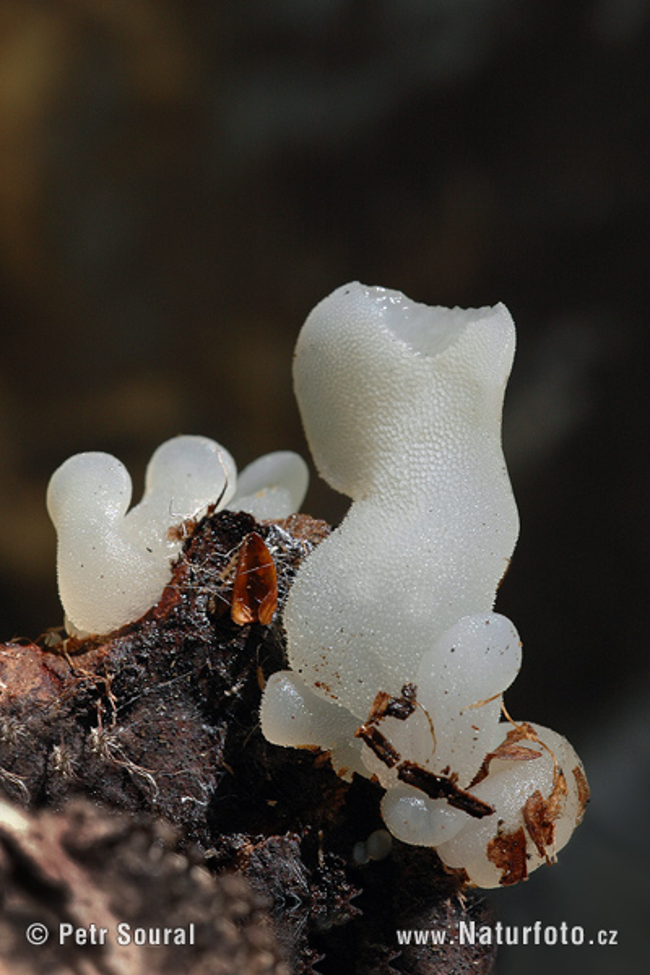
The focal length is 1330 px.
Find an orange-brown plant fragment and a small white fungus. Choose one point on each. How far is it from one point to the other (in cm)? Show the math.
Orange-brown plant fragment: pixel (254, 584), depth ≈ 7.7 cm
Small white fungus: pixel (145, 532), depth ≈ 8.1 cm
Gap across the image ≈ 0.7 cm
Depth gap = 8.1 − 7.7 = 0.4 cm
Total distance = √(gap across the image² + depth gap²) = √(0.7² + 0.4²) = 0.8 cm
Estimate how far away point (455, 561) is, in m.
0.072
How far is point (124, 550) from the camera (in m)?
0.078
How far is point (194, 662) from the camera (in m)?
0.077
